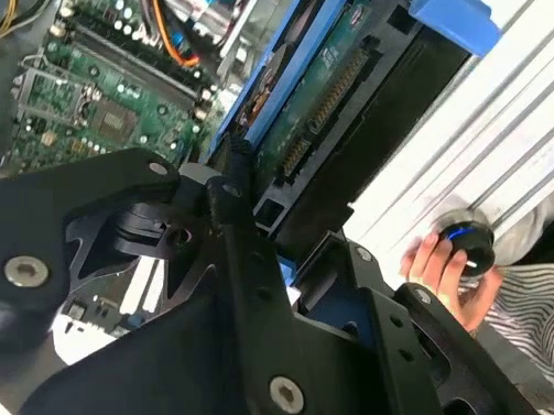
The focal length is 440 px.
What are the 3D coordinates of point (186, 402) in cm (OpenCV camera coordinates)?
(-1.3, 2.8, 6.3)

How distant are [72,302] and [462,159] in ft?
1.388

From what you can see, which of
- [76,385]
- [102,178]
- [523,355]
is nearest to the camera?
[76,385]

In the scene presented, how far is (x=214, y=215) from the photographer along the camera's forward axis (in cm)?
10.5

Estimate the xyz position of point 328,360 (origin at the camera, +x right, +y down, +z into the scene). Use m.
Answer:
(0.010, 0.029, 0.083)

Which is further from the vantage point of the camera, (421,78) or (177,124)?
(177,124)

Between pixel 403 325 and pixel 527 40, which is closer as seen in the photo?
pixel 403 325

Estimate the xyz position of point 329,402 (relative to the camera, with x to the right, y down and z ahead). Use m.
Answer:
(0.009, 0.032, 0.073)

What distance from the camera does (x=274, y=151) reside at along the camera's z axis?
0.134 meters

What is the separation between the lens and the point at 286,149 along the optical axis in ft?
0.409

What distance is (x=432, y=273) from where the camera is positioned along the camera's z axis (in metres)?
0.493

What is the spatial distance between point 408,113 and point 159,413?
90mm

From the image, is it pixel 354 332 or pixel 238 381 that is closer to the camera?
pixel 238 381

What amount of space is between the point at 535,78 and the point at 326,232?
0.410m

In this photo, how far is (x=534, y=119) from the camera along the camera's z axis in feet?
1.509

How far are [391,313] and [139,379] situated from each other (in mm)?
58

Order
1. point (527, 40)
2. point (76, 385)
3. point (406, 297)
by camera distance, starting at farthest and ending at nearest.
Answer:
point (527, 40)
point (406, 297)
point (76, 385)

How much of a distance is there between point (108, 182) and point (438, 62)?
8.2cm

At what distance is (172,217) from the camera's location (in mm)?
110

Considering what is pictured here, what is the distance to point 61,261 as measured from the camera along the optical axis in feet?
0.225

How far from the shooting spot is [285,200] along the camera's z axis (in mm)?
126

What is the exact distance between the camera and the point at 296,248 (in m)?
0.134

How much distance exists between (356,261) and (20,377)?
84 mm
